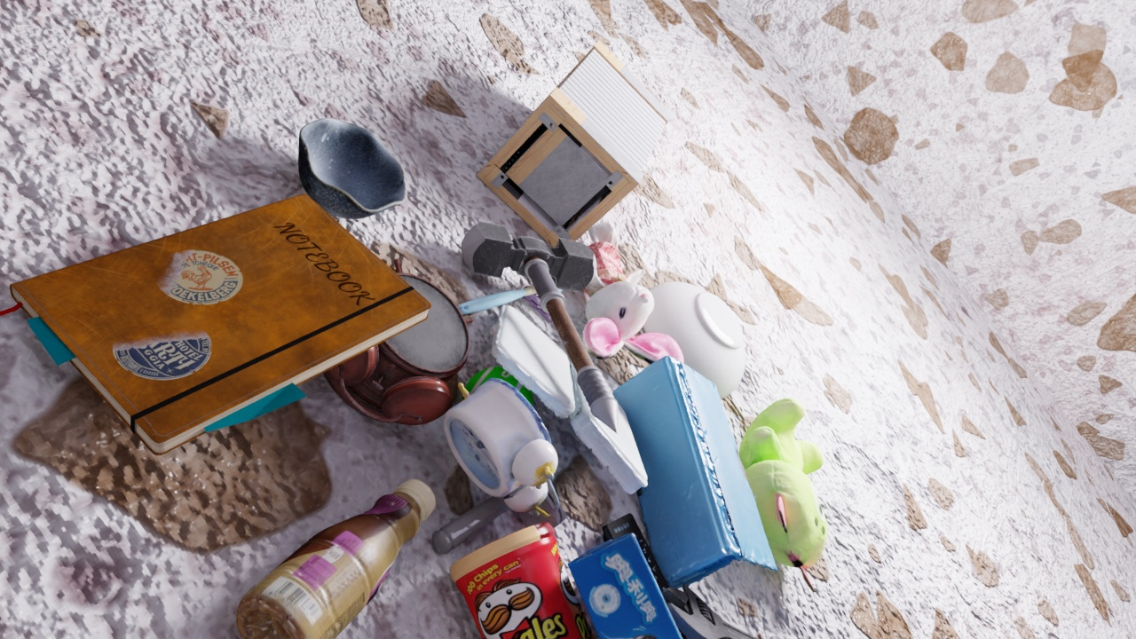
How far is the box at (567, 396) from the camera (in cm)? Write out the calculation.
Edge pixels: (498, 322), (647, 476)
Physical span across the view: about 20.6 cm
Span in pixels = sqrt((647 - 498)^2 + (476 - 322)^2) = 214 px
Focal length: about 810 px
Depth = focal length * physical span / span in pixels = 810 * 20.6 / 214 = 78.0 cm
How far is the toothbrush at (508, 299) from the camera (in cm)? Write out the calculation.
Edge pixels: (458, 308), (559, 289)
Physical span across the view: about 11.0 cm
Span in pixels = sqrt((559 - 458)^2 + (308 - 289)^2) = 103 px
Depth = focal length * physical span / span in pixels = 810 * 11.0 / 103 = 86.5 cm
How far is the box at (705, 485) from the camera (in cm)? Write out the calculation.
Edge pixels: (651, 363), (717, 570)
Physical span across the view: about 23.2 cm
Span in pixels = sqrt((717 - 651)^2 + (570 - 363)^2) = 217 px
Depth = focal length * physical span / span in pixels = 810 * 23.2 / 217 = 86.6 cm
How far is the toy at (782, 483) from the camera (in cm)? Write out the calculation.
Edge pixels: (755, 417), (814, 591)
Physical span across the view: about 21.9 cm
Span in pixels = sqrt((814 - 755)^2 + (591 - 417)^2) = 184 px
Depth = focal length * physical span / span in pixels = 810 * 21.9 / 184 = 96.4 cm
